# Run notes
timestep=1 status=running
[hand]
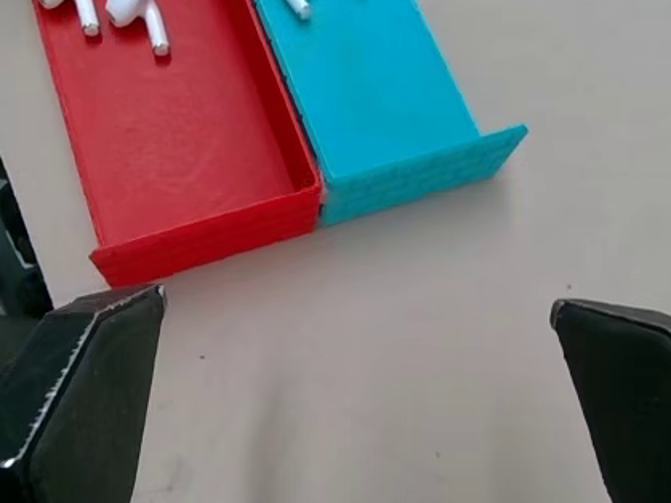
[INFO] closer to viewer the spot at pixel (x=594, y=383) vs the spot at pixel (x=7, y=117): spot at pixel (x=594, y=383)
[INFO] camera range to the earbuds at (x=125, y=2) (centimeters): 23.5
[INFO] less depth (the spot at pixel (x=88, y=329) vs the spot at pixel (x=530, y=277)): spot at pixel (x=88, y=329)
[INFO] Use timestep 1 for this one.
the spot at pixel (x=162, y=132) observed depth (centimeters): 23.0
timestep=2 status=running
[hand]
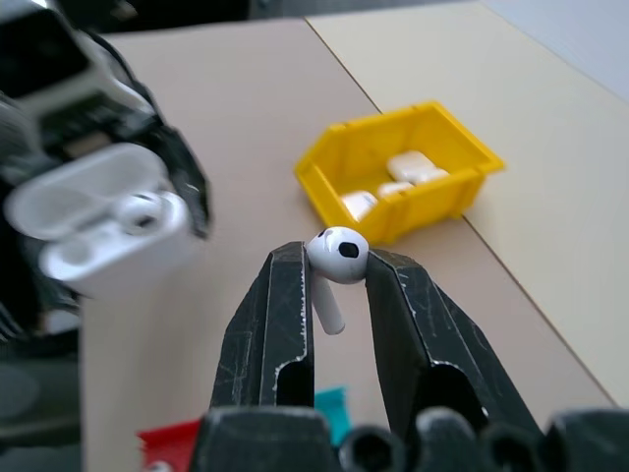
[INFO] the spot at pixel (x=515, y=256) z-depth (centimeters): 38.8
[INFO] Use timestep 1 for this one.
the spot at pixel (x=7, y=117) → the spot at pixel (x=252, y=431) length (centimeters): 14.6
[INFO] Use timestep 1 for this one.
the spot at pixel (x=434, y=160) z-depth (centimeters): 21.0
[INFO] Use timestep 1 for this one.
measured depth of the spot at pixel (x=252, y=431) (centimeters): 19.8
